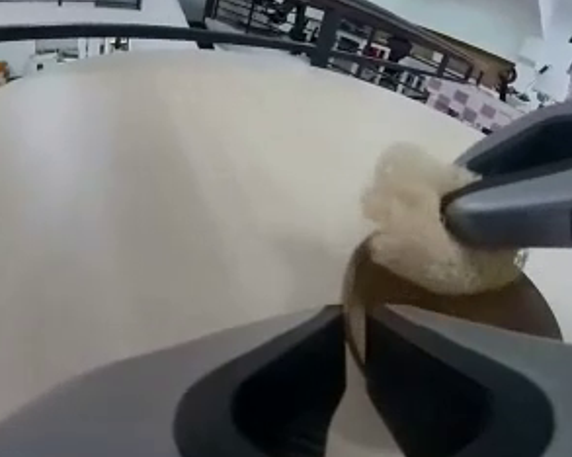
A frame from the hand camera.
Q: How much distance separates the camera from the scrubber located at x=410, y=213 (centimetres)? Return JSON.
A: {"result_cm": 12.4}
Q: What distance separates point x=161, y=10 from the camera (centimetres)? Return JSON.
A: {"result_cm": 309.7}
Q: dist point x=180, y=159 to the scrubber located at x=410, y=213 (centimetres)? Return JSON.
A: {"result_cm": 20.6}
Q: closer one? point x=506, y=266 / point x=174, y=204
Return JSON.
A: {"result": "point x=506, y=266"}
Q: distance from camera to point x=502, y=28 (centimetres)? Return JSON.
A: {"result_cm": 334.5}
